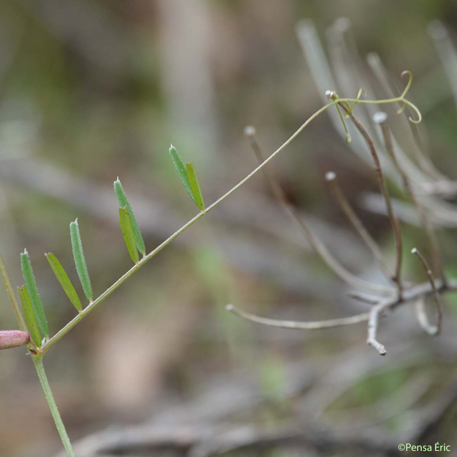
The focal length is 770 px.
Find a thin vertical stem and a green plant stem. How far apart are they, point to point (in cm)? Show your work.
Thin vertical stem: at (385, 196), depth ≈ 13.7 cm
Green plant stem: at (198, 215), depth ≈ 11.6 cm
Offset in the image plane ≈ 3.3 cm
Depth offset = 13.7 - 11.6 = 2.1 cm
Distance = √(offset in the image plane² + depth offset²) = √(3.3² + 2.1²) = 3.9 cm
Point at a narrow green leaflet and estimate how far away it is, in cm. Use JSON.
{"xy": [33, 292], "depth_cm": 11.7}
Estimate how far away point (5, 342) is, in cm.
11.2
